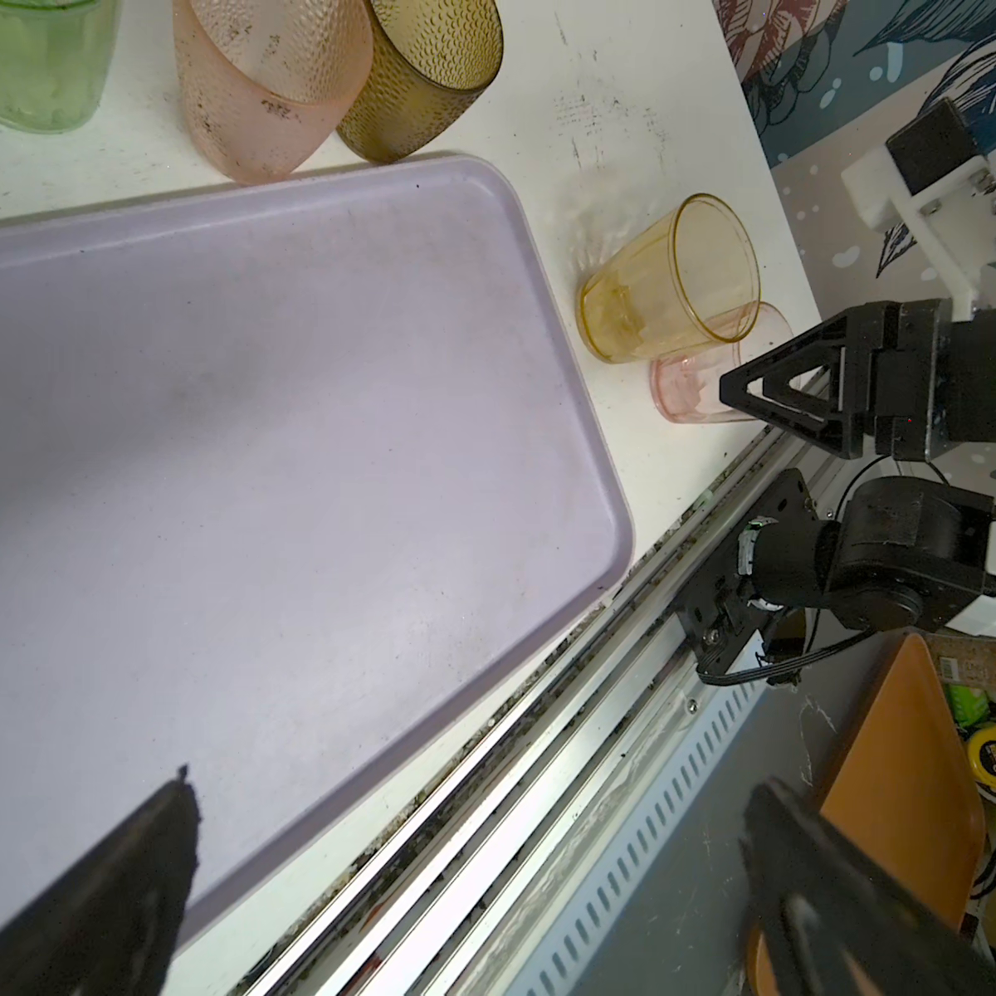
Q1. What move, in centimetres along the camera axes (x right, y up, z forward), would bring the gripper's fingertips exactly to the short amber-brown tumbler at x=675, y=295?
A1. 11.5, 15.0, 21.9

